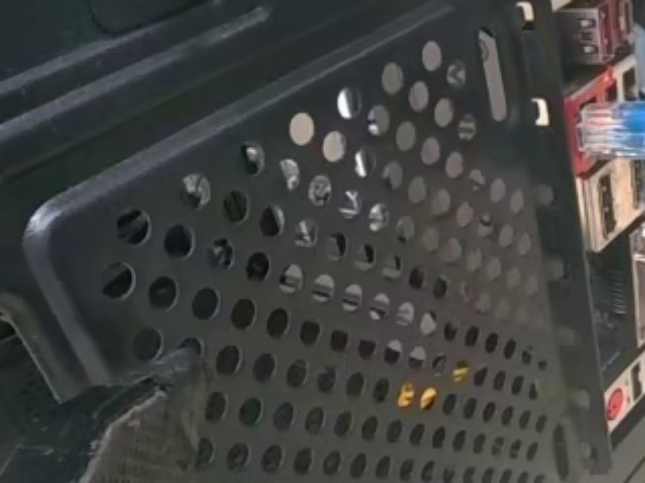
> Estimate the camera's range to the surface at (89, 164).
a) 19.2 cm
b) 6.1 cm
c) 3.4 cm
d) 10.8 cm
d
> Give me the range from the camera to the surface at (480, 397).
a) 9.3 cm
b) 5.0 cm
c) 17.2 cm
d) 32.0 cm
c
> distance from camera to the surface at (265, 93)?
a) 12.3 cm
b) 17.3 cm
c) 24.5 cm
a
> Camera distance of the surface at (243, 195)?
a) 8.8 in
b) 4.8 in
b
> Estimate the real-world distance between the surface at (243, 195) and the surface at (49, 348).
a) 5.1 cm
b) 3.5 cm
b
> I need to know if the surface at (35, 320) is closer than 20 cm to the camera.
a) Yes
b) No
a
